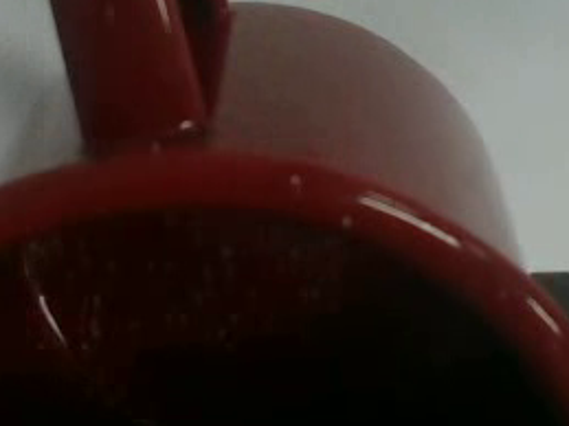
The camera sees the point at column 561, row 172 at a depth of 28 centimetres.
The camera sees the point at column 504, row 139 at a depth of 28 centimetres.
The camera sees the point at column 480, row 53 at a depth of 28 centimetres.
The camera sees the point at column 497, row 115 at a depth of 28 centimetres.
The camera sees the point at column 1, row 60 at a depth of 29 centimetres.
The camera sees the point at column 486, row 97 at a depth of 28 centimetres.
